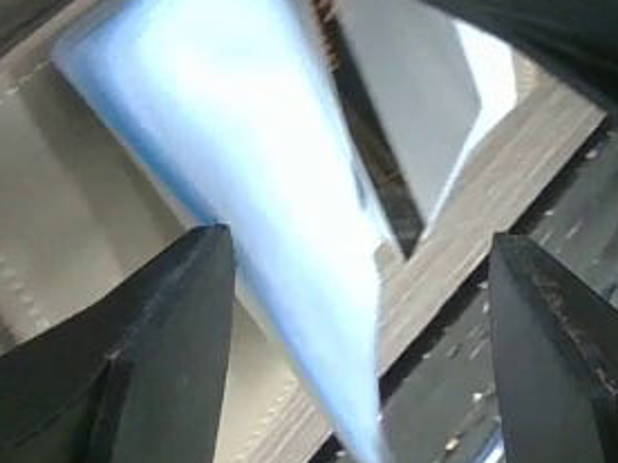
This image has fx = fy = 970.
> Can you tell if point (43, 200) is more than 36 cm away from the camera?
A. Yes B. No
B
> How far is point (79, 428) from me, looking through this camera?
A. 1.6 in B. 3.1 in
B
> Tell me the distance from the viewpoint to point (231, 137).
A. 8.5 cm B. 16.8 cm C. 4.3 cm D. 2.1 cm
B
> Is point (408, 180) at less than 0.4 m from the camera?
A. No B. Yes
B
